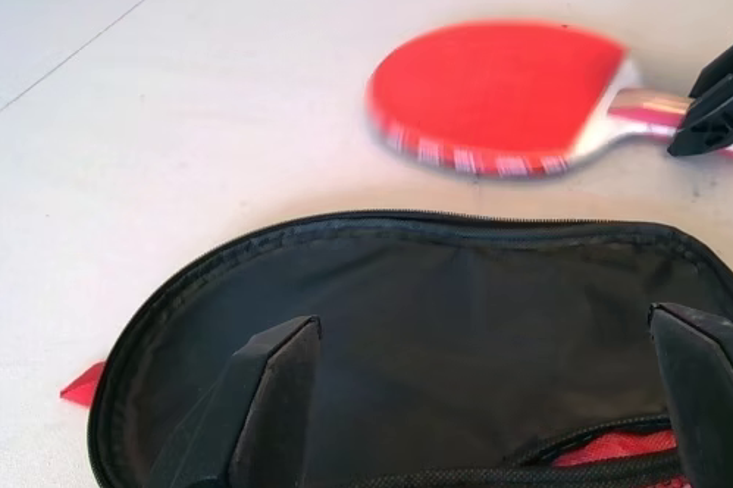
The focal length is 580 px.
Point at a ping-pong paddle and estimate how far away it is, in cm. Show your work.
Position in the image: (491, 99)
Opposite edges: (367, 98), (682, 98)
Apparent size = 682 - 367 = 315 px
True size ≈ 19.2 cm
Depth = focal length · true size / apparent size = 580 · 19.2 / 315 = 35.4 cm
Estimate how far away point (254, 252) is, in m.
0.29
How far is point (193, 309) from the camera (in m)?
0.27
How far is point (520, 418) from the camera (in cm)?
22.6
